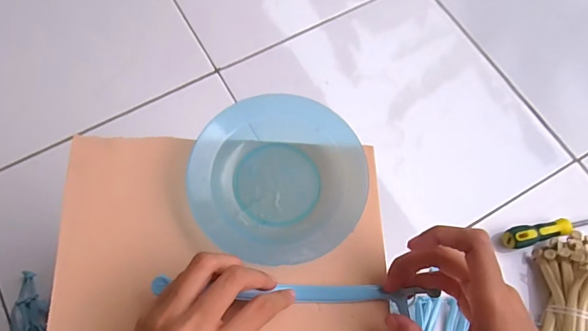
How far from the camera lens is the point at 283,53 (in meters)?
2.855

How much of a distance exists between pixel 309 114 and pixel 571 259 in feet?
1.371

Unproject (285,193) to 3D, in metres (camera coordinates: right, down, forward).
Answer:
(-0.007, 0.022, 0.311)

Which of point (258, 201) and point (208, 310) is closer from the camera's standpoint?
point (208, 310)

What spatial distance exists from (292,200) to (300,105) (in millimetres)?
75

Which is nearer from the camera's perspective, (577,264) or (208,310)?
(208,310)

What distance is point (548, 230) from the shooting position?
542mm

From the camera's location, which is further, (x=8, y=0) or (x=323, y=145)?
(x=8, y=0)

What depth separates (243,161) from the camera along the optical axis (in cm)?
31.6

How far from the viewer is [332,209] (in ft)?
0.982

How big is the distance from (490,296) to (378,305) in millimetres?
79

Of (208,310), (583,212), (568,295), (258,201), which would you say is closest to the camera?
(208,310)

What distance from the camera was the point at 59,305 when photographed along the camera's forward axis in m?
0.269

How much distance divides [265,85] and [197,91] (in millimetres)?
2260

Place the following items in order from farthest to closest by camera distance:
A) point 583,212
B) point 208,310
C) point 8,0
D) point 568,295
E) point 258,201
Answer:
point 8,0, point 583,212, point 568,295, point 258,201, point 208,310

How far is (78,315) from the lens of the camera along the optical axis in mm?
270

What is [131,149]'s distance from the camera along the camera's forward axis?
31.2cm

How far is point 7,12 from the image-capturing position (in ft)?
2.414

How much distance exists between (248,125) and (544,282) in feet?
1.491

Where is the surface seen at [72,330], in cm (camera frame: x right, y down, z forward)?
(-15.4, 11.5, 26.6)

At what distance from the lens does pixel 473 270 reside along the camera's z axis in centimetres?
23.5

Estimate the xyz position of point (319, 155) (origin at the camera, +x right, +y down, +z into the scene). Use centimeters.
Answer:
(2.0, -0.8, 31.5)

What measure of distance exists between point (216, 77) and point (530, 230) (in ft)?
1.637
